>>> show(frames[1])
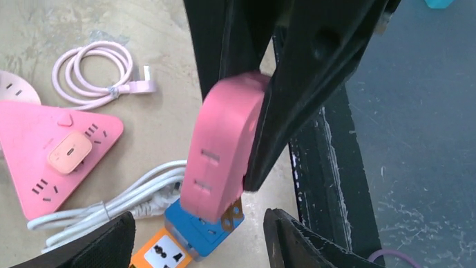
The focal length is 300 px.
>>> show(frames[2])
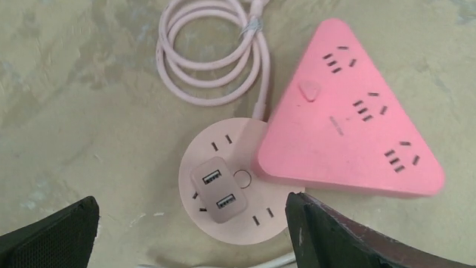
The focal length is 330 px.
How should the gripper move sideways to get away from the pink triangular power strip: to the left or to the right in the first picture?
right
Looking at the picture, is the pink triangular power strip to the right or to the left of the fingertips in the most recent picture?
right
